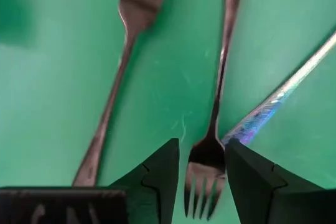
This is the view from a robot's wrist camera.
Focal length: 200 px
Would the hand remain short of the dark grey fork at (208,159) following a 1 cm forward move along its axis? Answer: yes
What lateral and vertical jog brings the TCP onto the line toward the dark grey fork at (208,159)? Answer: right 0.7 cm and down 2.4 cm
